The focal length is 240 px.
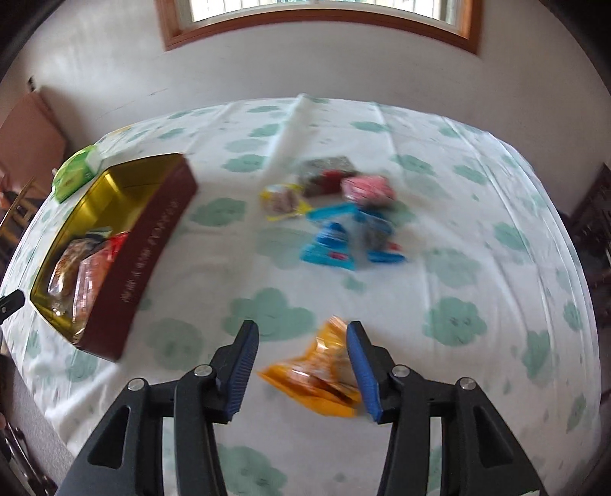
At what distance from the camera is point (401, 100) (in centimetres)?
84.8

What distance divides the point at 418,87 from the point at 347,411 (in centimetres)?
123.4

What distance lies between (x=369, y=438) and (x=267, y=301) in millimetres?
131

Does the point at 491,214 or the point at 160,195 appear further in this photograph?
the point at 491,214

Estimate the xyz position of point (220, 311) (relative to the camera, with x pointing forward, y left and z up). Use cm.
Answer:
(17.9, 6.5, -3.9)

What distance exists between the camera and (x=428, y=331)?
16.2 centimetres

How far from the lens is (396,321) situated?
168mm

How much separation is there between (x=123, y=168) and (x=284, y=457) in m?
0.390

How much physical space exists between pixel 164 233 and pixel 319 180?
0.169 meters

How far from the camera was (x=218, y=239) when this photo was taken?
0.719 ft

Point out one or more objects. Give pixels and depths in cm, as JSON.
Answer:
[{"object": "orange packet", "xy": [325, 378], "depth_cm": 12.2}]

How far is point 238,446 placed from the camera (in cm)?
12.3

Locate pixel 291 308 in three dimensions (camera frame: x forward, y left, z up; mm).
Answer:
(179, 7, -34)

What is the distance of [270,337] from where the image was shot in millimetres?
167

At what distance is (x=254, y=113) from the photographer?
1.281 ft

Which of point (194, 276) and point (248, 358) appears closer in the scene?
point (248, 358)

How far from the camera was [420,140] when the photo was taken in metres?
0.316

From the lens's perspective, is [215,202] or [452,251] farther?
[215,202]
